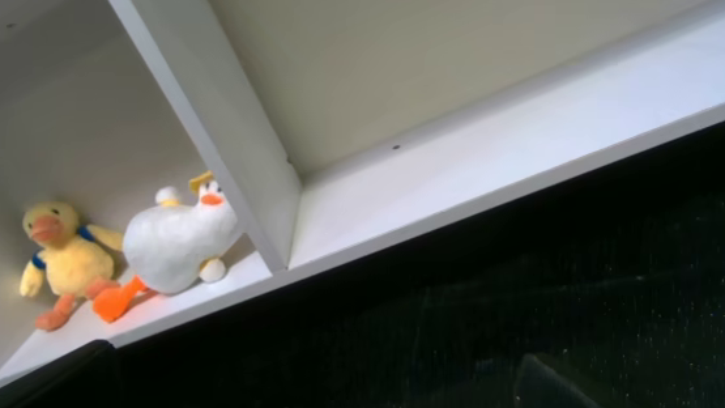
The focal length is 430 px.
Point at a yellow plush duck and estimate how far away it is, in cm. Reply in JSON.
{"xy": [73, 262], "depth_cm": 44.3}
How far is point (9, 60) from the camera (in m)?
0.410
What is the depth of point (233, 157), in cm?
30.9
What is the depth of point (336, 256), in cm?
31.8
